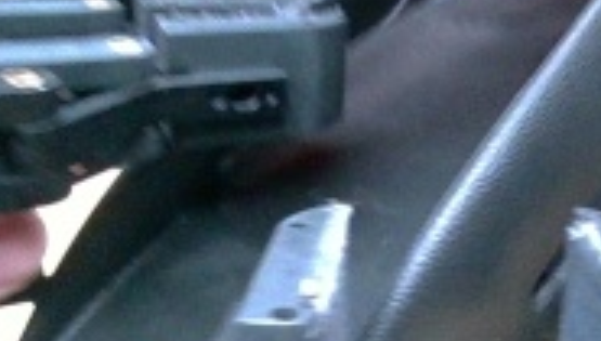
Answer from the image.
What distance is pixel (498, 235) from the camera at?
11.0 cm
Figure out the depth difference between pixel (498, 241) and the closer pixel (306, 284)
3.0 cm
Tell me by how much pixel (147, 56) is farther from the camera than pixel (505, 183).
2.9 cm
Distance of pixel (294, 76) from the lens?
14.4 cm
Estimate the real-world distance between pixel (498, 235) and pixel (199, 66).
6.5 cm
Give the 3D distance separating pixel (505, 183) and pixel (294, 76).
5.3 cm
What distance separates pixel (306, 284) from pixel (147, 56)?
7.1 cm
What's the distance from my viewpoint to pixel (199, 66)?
13.8 cm
